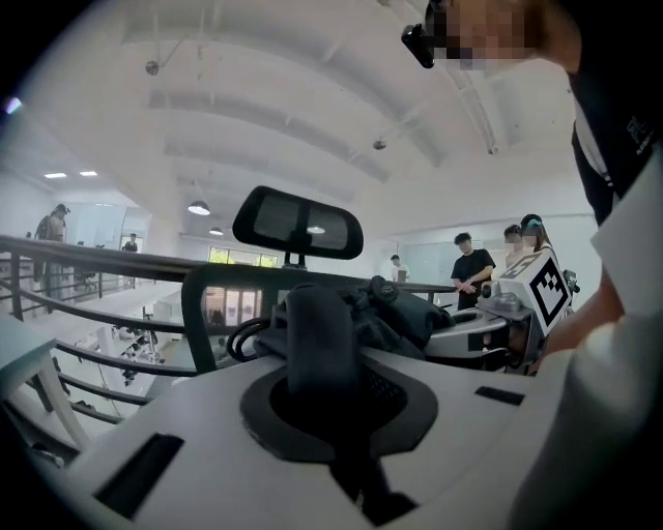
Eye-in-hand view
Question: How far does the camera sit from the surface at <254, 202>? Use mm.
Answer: 318 millimetres

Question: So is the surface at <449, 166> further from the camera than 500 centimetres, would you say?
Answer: no

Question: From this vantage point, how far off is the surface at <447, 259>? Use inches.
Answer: 162.6 inches

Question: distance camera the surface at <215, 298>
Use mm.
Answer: 278 millimetres

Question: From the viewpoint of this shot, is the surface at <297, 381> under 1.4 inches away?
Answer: no

